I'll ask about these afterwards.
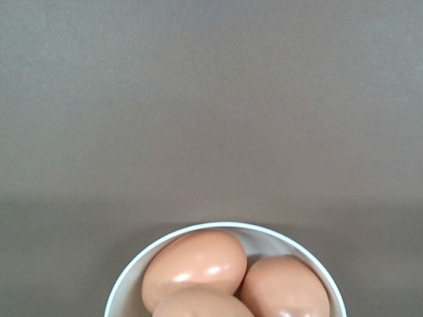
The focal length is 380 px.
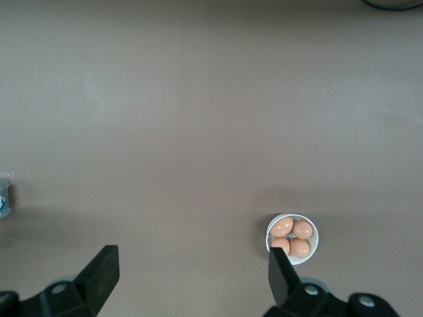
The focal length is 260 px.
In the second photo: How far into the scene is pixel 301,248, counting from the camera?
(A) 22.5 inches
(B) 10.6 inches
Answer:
(A)
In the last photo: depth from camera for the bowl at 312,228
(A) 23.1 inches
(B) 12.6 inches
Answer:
(A)
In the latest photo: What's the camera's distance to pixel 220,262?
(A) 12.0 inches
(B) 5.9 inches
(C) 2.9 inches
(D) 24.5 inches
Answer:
(D)
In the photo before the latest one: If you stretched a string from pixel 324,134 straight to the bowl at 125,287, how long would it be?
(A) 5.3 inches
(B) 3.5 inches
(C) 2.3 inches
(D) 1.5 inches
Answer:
(A)
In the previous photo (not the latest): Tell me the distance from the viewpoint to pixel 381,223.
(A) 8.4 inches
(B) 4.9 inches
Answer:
(A)
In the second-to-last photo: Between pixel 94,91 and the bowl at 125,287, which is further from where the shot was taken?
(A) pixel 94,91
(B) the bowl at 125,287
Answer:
(A)
